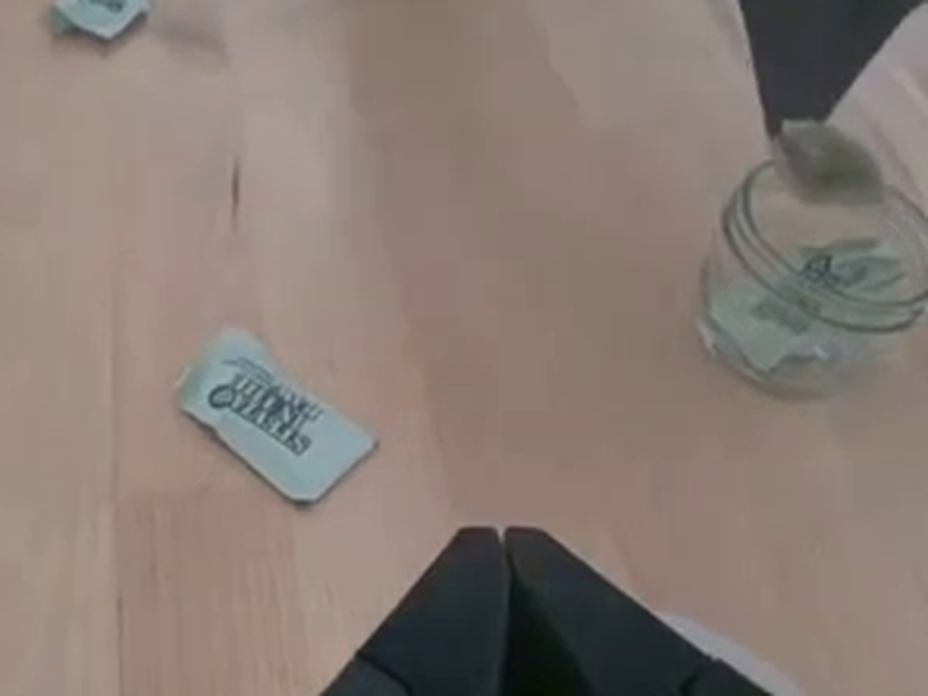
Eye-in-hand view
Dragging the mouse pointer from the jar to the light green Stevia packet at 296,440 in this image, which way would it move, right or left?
left
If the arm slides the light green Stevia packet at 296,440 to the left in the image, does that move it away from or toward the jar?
away from
